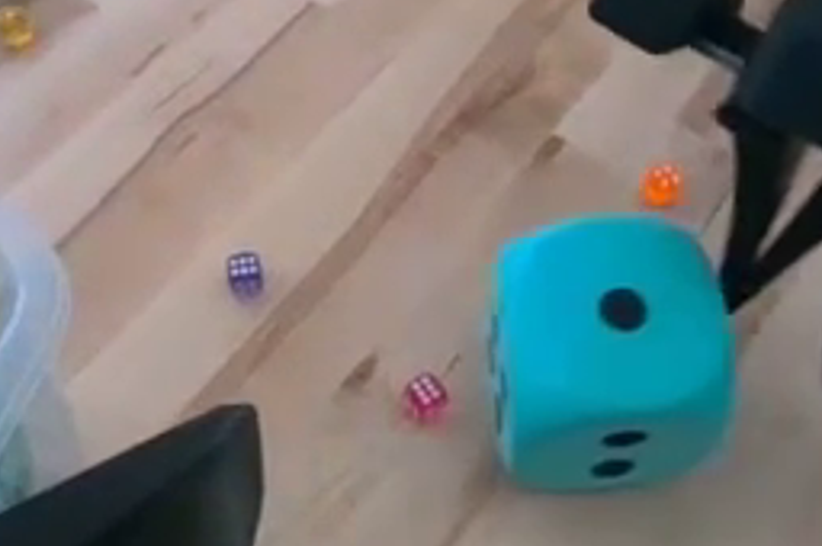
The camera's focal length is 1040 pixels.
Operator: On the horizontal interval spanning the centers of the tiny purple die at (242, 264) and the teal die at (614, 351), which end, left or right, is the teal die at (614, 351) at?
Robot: right
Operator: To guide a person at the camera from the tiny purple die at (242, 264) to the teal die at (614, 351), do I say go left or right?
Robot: right
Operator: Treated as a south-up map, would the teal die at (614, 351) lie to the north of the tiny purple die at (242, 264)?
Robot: yes
